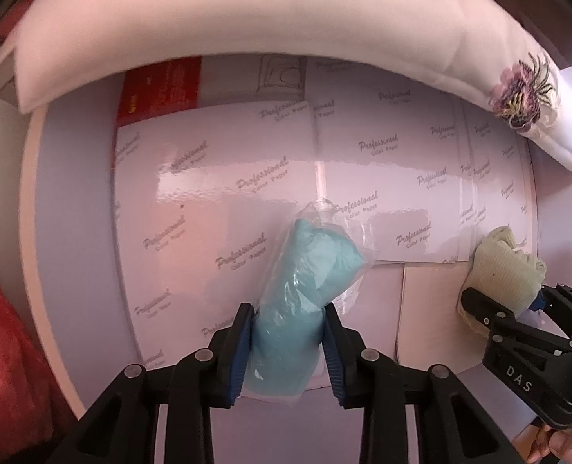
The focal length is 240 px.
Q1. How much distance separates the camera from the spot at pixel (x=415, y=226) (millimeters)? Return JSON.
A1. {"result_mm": 162}

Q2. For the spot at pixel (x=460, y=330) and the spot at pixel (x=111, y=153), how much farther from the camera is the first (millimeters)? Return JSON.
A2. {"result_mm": 32}

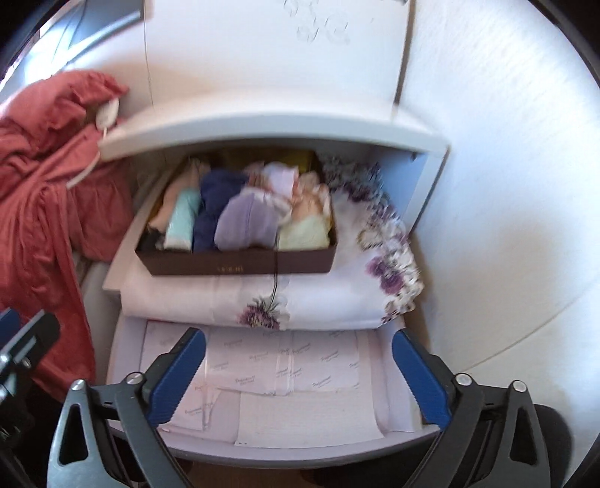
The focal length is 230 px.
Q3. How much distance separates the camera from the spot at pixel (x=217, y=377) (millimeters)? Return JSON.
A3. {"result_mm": 298}

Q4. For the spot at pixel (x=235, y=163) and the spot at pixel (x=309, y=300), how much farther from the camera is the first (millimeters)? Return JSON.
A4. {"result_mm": 149}

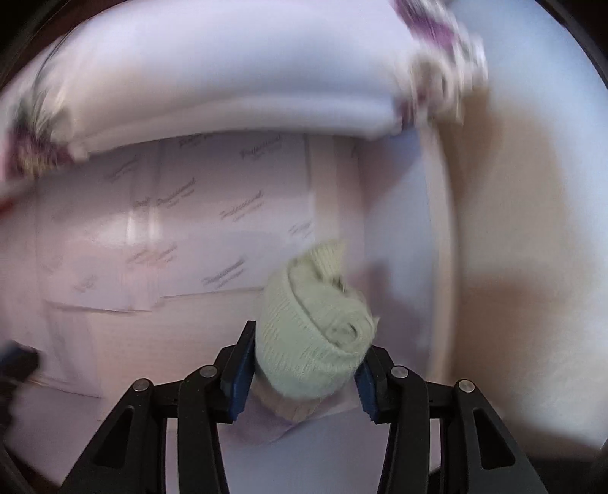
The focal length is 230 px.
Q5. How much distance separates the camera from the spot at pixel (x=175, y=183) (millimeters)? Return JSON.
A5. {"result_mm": 143}

